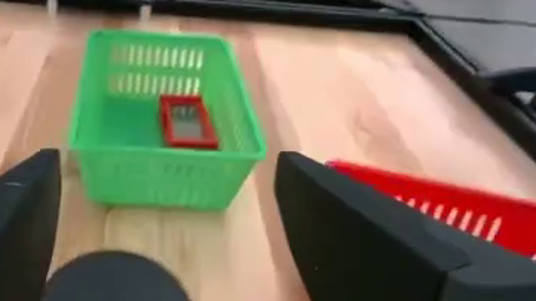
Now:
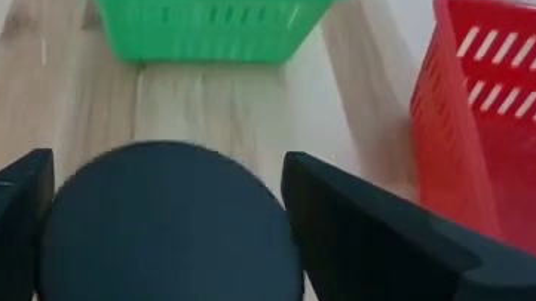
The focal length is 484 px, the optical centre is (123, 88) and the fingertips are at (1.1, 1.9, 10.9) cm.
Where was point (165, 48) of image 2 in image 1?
[129, 195]
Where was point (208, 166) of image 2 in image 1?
[160, 277]
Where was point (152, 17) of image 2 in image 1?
[119, 170]
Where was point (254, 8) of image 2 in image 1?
[197, 167]
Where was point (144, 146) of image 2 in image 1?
[112, 254]
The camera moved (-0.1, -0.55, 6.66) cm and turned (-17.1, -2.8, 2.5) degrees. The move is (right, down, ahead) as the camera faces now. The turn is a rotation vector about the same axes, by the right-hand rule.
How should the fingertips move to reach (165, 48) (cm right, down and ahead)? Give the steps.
Match in image 1: (129, 195)
Lens distortion: small
With the camera's turn undone = (129, 195) rotated by (17.1, 2.8, -2.5) degrees = (154, 48)
Shift in x = 154 − 165 = -11 px
Pixels from centre = 154 − 123 = 31 px
Depth = (focal length × move right − pixels from centre × move ahead) ÷ shift = (484 × (-0.1) − 31 × 6.66) ÷ (-11) = (-48.4 − 206.46) ÷ (-11) = -254.86 ÷ (-11) = 23.2 cm
Right of the camera = (x − centre x) × depth ÷ focal length = (165 − 123) × 23.2 ÷ 484 = 2.0 cm
Down from the camera = (y − centre y) × depth ÷ focal length = (48 − 88) × 23.2 ÷ 484 = -1.9 cm
Offset = (right, down, depth) − fingertips = (2.0, -1.9, 23.2) − (1.1, 1.9, 10.9) = (0.9, -3.8, 12.3) cm
Between the fingers? no
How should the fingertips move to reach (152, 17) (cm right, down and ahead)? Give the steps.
Match in image 1: (119, 170)
Lens distortion: small
With the camera's turn undone = (119, 170) rotated by (17.1, 2.8, -2.5) degrees = (143, 24)
Shift in x = 143 − 152 = -9 px, too small to triangulate
Estimated depth ≈ 21.7 cm
Right of the camera = (x − centre x) × depth ÷ focal length = (152 − 123) × 21.7 ÷ 484 = 1.3 cm
Down from the camera = (y − centre y) × depth ÷ focal length = (17 − 88) × 21.7 ÷ 484 = -3.2 cm
Offset = (right, down, depth) − fingertips = (1.3, -3.2, 21.7) − (1.1, 1.9, 10.9) = (0.2, -5.1, 10.8) cm
Between the fingers? no
